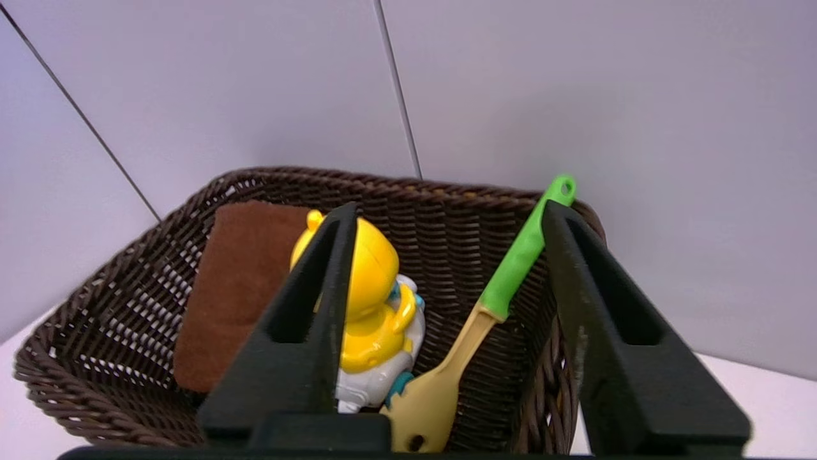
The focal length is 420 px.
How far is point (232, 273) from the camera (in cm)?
29.5
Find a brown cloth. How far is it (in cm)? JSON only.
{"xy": [236, 281], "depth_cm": 29.1}
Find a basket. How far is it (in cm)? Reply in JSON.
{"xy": [115, 300], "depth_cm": 28.8}
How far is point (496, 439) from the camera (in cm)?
24.3
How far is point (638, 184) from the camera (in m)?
0.21
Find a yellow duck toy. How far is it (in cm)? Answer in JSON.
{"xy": [376, 300], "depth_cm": 22.8}
